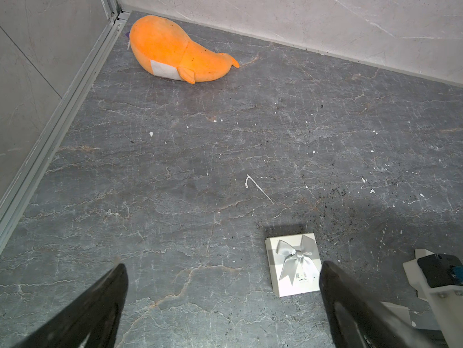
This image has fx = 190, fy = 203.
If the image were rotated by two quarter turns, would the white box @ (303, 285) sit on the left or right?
left

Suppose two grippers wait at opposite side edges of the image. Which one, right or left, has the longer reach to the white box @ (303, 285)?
left

